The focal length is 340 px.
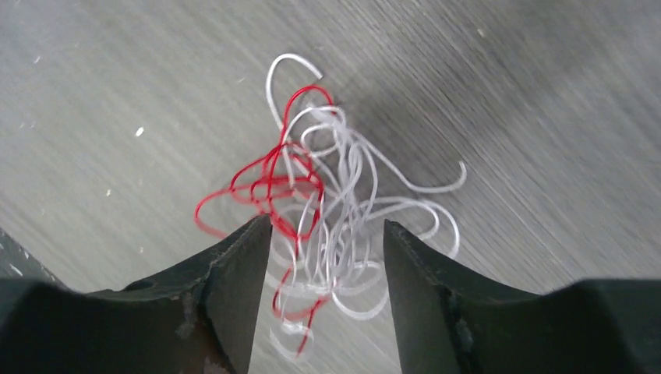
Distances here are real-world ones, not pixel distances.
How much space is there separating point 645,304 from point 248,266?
99 millimetres

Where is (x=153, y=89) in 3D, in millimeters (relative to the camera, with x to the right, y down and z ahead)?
(-109, -60, 204)

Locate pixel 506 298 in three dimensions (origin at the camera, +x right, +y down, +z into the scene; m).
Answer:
(0.033, 0.021, 0.064)

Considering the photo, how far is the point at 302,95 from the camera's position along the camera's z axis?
0.183 m

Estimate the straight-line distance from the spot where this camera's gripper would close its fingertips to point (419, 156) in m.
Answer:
0.067

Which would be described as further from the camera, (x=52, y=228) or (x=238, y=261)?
(x=52, y=228)

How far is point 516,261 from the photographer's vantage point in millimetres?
188

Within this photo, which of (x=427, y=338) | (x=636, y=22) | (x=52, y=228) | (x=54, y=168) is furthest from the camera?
(x=52, y=228)

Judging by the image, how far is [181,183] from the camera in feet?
0.741

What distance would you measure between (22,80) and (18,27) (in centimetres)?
3.4

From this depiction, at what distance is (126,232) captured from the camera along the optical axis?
257mm

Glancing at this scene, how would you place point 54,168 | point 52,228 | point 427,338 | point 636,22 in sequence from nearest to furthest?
1. point 427,338
2. point 636,22
3. point 54,168
4. point 52,228

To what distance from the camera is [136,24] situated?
0.191m

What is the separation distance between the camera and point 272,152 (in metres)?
0.200

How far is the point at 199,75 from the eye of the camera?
193 mm

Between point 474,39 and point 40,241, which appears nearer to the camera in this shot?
point 474,39

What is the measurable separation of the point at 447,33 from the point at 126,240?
263 millimetres

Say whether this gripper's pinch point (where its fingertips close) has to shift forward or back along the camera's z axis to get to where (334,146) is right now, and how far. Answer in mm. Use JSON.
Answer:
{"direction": "forward", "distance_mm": 39}

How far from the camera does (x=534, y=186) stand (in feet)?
0.560

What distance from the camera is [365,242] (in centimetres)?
20.8

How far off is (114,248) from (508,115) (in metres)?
0.292

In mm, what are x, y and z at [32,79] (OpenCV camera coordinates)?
(-201, -73, 224)

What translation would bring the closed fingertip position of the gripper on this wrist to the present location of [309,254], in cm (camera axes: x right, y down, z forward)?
(-1.2, 2.7, 7.2)

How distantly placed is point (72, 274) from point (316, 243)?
0.236 meters

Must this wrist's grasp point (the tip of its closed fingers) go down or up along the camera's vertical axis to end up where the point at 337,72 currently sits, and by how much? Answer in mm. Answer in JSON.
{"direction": "up", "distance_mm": 77}

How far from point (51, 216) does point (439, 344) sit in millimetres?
321
